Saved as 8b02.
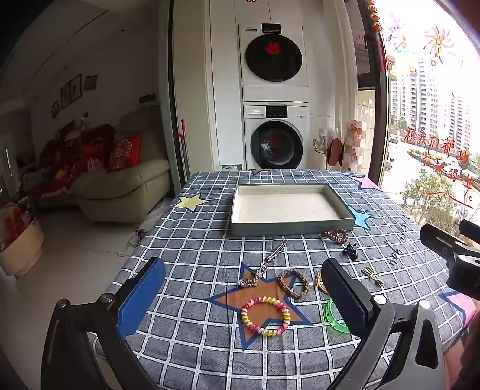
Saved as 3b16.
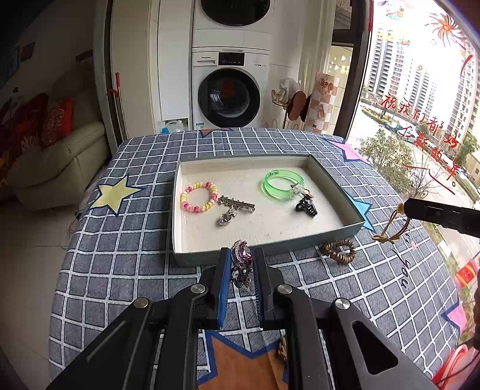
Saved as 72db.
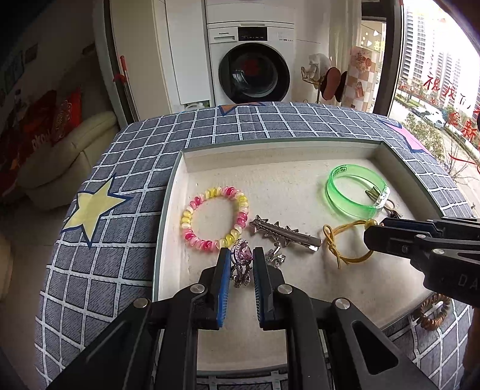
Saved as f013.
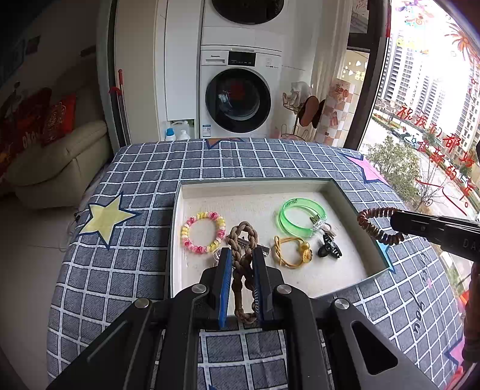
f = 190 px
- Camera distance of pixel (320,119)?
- 1.08 meters
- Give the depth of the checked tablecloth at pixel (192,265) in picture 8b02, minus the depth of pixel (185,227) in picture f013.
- 0.07 meters
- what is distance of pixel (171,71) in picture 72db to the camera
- 1.03 meters
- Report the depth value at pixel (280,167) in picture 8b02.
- 1.63 meters
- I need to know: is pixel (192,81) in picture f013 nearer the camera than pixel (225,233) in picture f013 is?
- no
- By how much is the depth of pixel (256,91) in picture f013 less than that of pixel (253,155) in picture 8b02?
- 0.58 meters
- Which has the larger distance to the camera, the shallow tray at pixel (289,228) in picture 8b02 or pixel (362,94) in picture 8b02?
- pixel (362,94) in picture 8b02
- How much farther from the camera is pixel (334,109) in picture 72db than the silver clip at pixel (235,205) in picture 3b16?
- 0.08 meters
